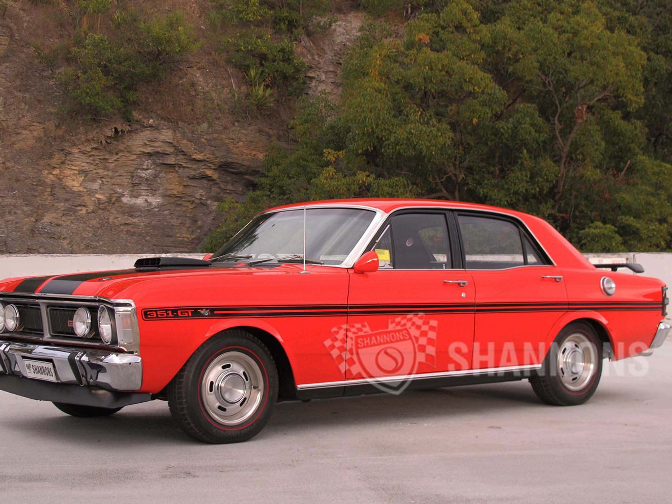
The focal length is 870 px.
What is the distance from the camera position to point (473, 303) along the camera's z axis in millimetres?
6952

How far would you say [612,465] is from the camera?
18.2 ft

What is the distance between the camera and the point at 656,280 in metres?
8.44

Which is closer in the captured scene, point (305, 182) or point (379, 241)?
point (379, 241)

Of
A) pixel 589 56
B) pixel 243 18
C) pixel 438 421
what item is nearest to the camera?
pixel 438 421

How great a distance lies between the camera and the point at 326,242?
6.61m

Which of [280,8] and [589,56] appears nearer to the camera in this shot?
[589,56]

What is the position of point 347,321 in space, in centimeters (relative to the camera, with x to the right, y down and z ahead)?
(8, 49, 623)

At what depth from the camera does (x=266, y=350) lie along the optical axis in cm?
599

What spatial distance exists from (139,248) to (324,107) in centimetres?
662

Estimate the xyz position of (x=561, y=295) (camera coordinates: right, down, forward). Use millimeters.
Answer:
(1953, 379, 7573)

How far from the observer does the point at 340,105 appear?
2439 cm

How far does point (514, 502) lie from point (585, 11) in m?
19.6

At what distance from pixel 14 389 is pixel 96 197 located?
20.0 meters

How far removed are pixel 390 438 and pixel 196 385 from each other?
1536mm

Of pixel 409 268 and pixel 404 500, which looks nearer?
pixel 404 500

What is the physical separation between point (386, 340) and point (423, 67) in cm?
1503

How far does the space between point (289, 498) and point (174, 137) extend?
75.5ft

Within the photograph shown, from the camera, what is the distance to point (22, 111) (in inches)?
1023

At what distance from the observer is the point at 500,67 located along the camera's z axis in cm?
2218

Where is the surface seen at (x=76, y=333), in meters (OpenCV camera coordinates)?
(-1.69, 0.53, 5.66)

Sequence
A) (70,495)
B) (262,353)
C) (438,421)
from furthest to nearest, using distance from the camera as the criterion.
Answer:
1. (438,421)
2. (262,353)
3. (70,495)

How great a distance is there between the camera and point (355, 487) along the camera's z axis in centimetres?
488
